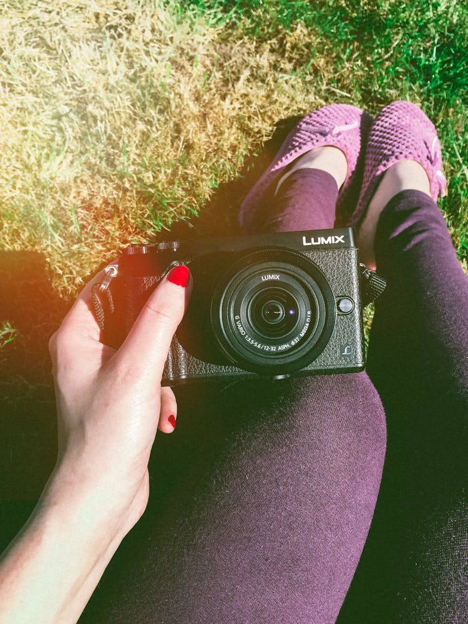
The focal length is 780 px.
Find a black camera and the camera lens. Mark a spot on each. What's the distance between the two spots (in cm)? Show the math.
Black camera: at (248, 303), depth ≈ 34.8 cm
Camera lens: at (273, 311), depth ≈ 35.1 cm
Difference in the image plane ≈ 1.2 cm
Depth difference = 35.1 − 34.8 = 0.3 cm
Straight-line distance = √(difference in the image plane² + depth difference²) = √(1.2² + 0.3²) = 1.2 cm
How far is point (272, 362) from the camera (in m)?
0.34
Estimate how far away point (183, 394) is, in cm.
46.8
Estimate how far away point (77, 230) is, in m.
0.49
